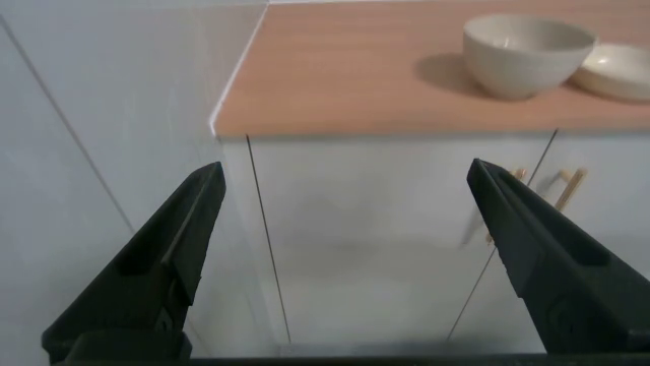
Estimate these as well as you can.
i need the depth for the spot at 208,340 38.7 centimeters
